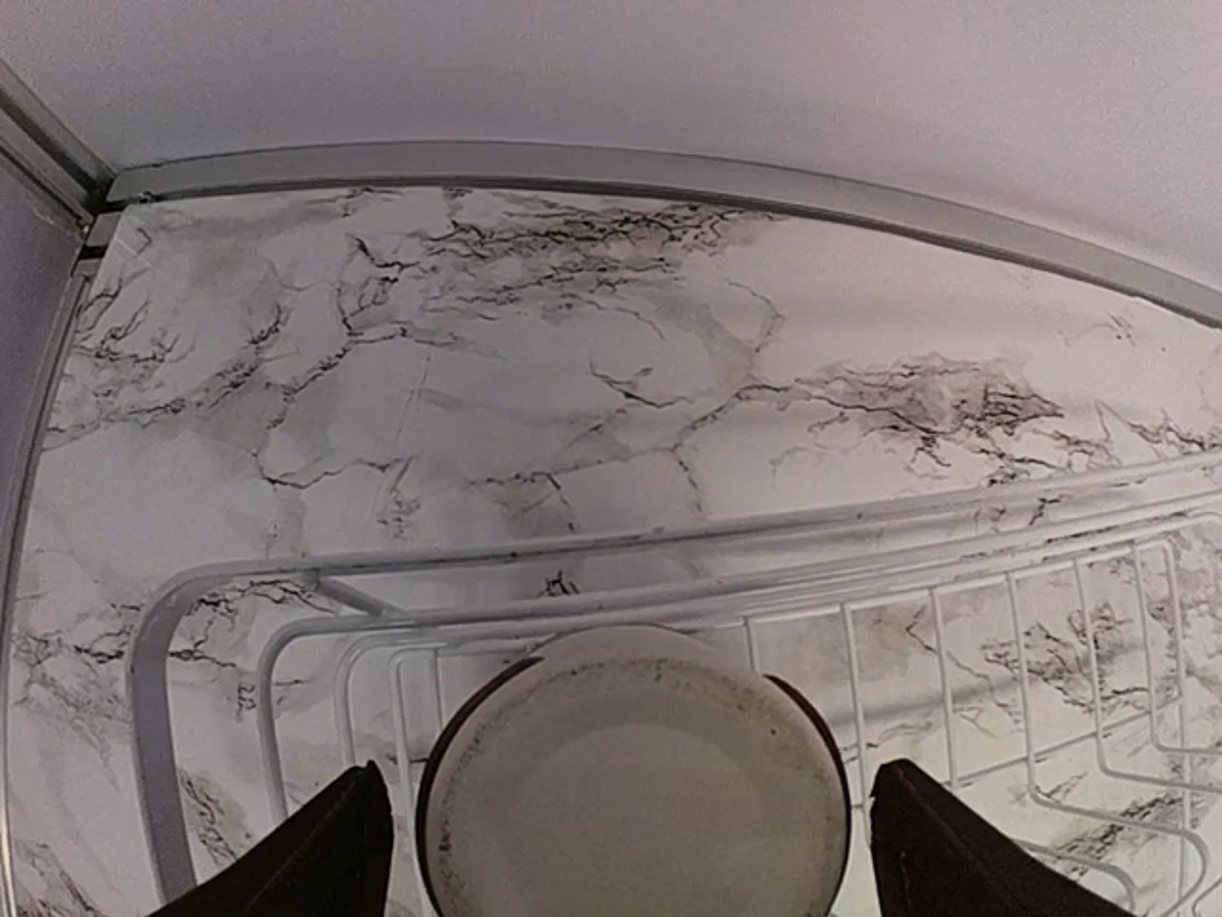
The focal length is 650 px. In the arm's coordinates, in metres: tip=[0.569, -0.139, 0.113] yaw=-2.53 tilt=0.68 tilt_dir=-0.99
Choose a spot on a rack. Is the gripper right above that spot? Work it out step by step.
Rack: at (573, 568)
Spot straight below the gripper: (629, 807)
Error right in the image ≈ -0.015 m
Error up in the image ≈ 0.050 m
Image right, in the arm's axes = (cos(yaw), sin(yaw)) = (cos(-2.53), sin(-2.53)) = (-0.819, -0.574)
Image up, in the arm's axes = (-sin(yaw), cos(yaw)) = (0.574, -0.819)
Move = error right × image right + error up × image up = -0.015 × (-0.819, -0.574) + 0.050 × (0.574, -0.819) = (0.041, -0.032) m
Goal = tip + move = (0.569, -0.139) + (0.041, -0.032) = (0.610, -0.171) m
Length of the move = √(0.041² + (-0.032)²) = 0.052 m
Lined up (within 0.02 m)? 0.052 ≥ 0.02, so no
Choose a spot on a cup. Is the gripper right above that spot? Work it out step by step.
Cup: at (634, 784)
Spot straight below the gripper: (629, 807)
Error right in the image ≈ 0.000 m
Error up in the image ≈ 0.006 m
Image right, in the arm's axes = (cos(yaw), sin(yaw)) = (cos(-2.53), sin(-2.53)) = (-0.819, -0.574)
Image up, in the arm's axes = (-sin(yaw), cos(yaw)) = (0.574, -0.819)
Move = error right × image right + error up × image up = 0.000 × (-0.819, -0.574) + 0.006 × (0.574, -0.819) = (0.003, -0.005) m
Goal = tip + move = (0.569, -0.139) + (0.003, -0.005) = (0.572, -0.144) m
Length of the move = √(0.003² + (-0.005)²) = 0.006 m
Lined up (within 0.02 m)? 0.006 < 0.02, so yes
